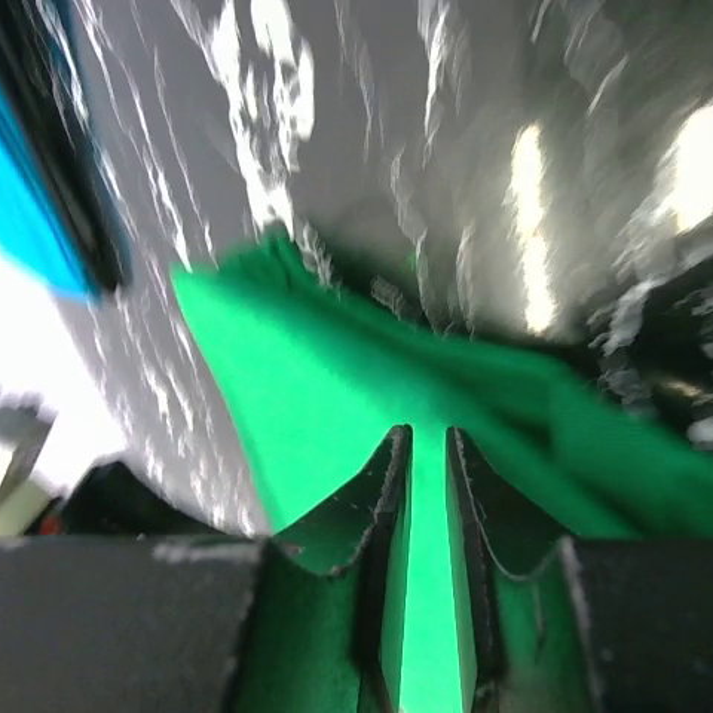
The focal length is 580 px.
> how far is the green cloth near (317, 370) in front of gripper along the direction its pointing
0.039 metres.
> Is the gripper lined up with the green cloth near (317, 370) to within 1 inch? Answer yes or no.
No.
